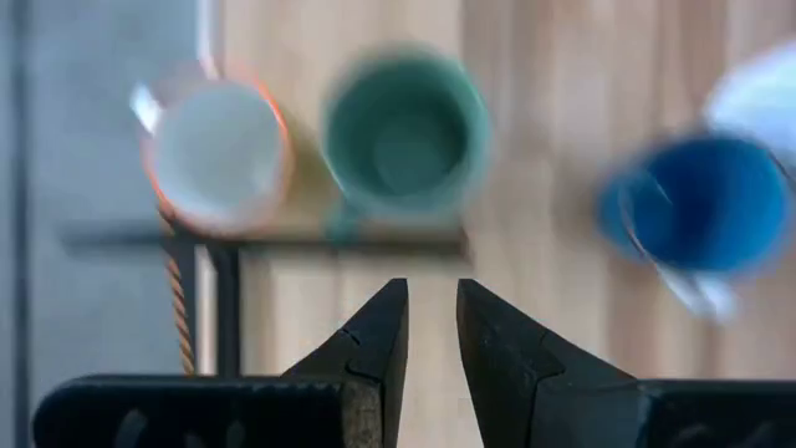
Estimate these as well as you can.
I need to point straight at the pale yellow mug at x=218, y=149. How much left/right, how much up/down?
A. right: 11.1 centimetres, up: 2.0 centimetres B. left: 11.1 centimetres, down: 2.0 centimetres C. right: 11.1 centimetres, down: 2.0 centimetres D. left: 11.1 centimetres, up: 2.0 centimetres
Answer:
D
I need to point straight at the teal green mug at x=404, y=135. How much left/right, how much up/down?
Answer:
Left: 0.8 centimetres, up: 1.7 centimetres.
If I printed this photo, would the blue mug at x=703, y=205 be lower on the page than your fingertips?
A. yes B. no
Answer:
B
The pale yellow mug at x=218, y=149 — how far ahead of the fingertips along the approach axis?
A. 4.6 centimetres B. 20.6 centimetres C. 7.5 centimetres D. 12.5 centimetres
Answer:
D
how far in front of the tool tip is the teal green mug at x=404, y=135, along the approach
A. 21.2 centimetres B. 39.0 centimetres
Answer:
A
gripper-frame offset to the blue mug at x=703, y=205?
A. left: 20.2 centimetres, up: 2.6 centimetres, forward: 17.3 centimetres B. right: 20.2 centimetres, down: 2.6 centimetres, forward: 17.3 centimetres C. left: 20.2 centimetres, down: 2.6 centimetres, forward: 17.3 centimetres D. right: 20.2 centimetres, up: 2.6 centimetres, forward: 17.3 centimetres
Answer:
B
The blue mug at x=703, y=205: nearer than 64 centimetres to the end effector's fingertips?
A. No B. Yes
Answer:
B
